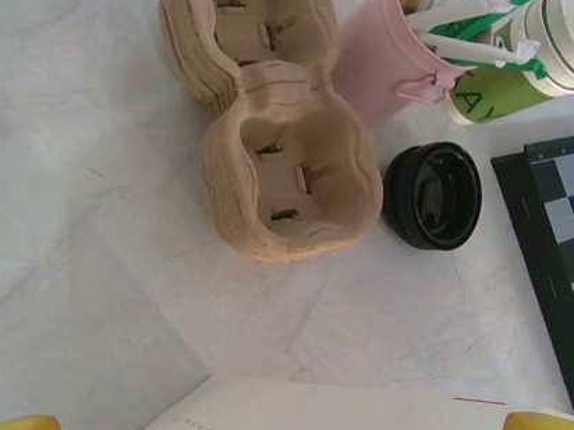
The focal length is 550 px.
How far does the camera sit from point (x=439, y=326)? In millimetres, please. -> 475 mm
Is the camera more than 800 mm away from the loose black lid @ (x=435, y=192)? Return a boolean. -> false
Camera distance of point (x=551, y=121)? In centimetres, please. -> 63.5 cm
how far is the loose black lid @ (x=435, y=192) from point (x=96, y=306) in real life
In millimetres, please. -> 292 mm
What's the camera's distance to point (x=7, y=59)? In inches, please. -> 13.9 in
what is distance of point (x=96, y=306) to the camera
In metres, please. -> 0.340 m
